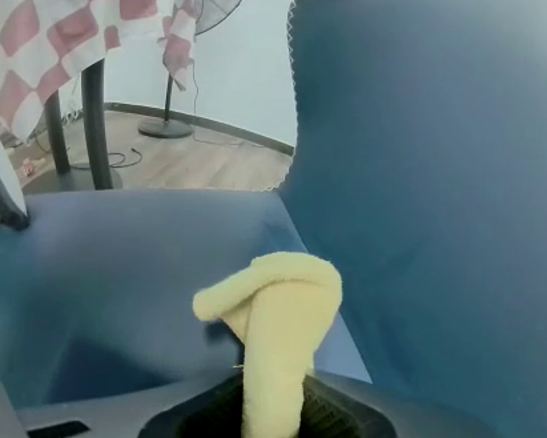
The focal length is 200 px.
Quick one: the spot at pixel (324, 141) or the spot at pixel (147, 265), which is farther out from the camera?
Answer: the spot at pixel (324, 141)
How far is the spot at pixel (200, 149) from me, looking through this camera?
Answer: 1364 mm
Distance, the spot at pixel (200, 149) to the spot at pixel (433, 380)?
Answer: 1533 mm
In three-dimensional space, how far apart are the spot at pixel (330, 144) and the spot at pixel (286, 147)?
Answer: 1699 mm
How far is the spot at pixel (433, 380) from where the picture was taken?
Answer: 78 mm
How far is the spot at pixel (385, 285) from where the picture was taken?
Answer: 124 mm
